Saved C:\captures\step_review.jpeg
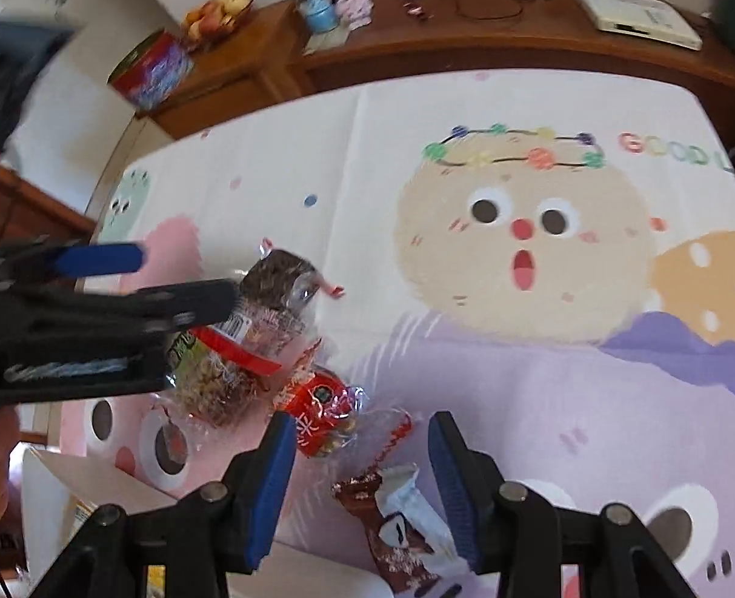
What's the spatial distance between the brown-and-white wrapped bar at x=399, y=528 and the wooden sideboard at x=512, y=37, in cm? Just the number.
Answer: 96.1
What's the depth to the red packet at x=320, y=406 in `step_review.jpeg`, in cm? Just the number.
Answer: 18.6
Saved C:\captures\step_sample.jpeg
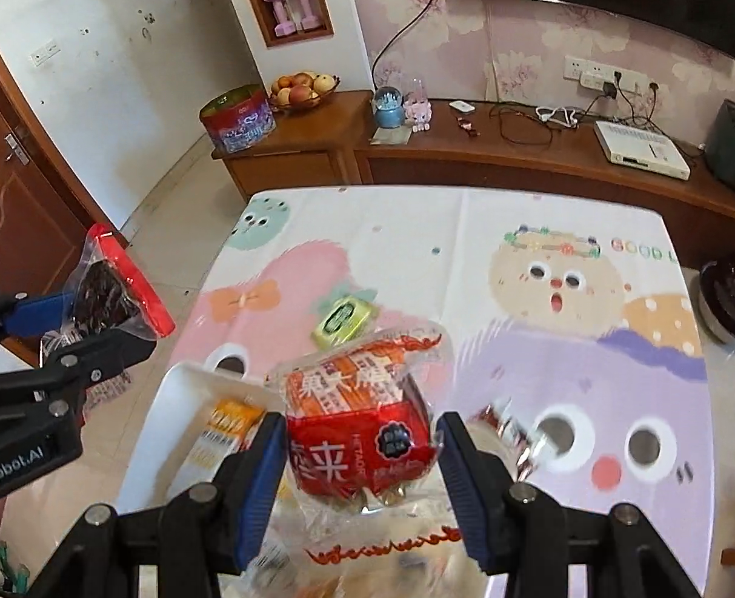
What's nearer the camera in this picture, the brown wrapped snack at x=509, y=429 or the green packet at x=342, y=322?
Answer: brown wrapped snack
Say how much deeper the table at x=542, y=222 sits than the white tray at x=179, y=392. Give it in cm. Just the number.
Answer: 12.2
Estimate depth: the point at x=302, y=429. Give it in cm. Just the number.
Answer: 10.5
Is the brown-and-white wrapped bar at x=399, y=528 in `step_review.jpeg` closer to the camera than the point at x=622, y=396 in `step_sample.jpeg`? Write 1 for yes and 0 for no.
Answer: 1
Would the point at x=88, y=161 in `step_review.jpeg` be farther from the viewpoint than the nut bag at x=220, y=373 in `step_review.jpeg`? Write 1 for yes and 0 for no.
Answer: 1
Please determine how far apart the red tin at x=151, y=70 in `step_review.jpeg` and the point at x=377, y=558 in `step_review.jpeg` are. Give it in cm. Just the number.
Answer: 113.0
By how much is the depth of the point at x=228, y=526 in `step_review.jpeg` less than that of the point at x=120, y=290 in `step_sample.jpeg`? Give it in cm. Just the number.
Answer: 7.0
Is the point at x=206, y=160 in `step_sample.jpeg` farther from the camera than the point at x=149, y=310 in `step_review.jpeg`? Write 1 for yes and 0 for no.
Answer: 1
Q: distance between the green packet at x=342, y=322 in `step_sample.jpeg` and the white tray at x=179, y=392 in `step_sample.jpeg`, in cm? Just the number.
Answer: 18.5
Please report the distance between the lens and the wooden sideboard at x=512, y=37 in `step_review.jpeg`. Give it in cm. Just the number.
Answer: 67.2
